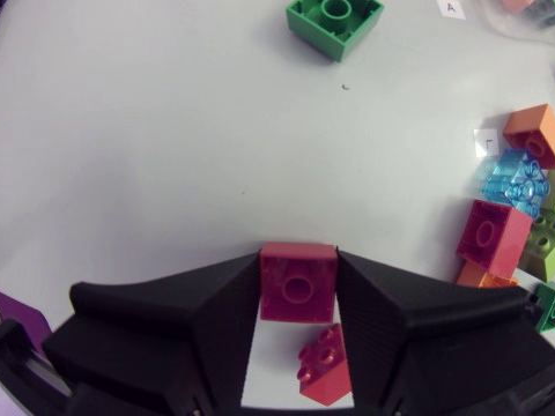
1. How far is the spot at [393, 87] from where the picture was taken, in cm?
10.8
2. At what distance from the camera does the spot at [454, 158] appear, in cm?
10.9
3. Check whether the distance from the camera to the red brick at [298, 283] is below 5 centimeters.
Nope
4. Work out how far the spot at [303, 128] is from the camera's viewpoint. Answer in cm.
11.6
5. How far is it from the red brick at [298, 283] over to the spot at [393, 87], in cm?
10.1
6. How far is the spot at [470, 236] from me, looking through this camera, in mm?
108
